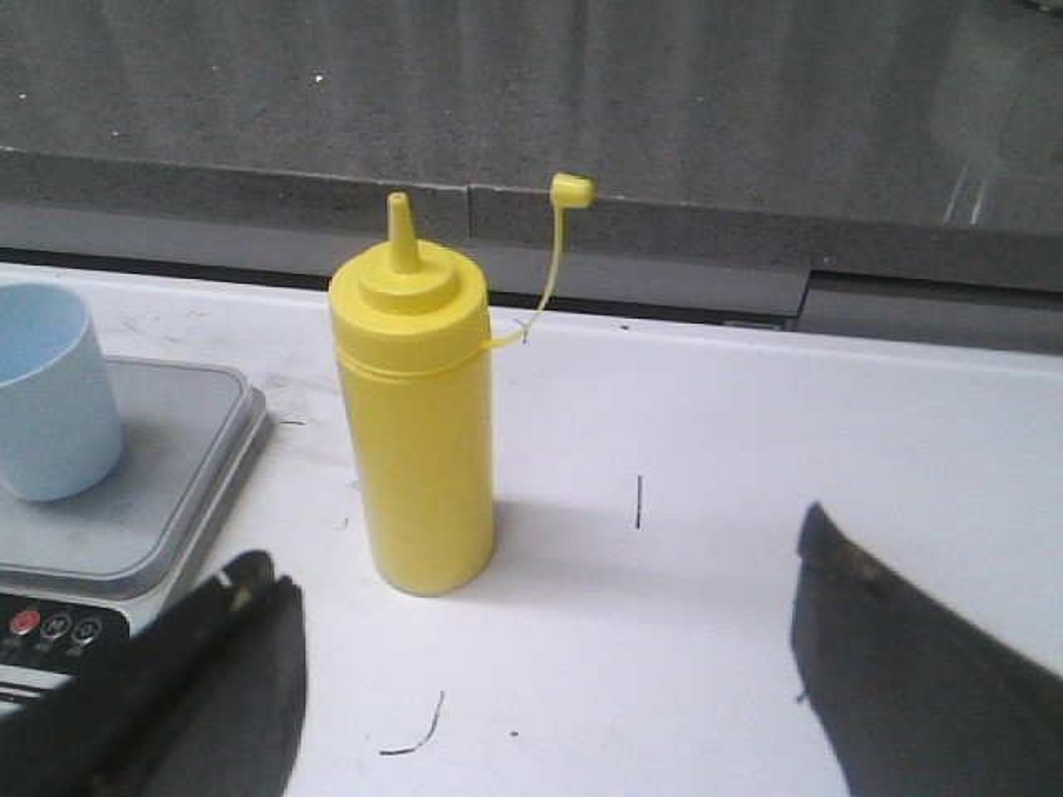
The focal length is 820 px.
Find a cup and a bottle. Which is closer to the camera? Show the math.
Cup: at (60, 427), depth ~ 35.8 cm
Bottle: at (407, 303), depth ~ 29.5 cm
Depths: 29.5 < 35.8
Closer to the camera: bottle
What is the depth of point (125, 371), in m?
0.462
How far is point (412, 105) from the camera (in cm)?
60.7
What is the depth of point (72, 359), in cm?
34.4
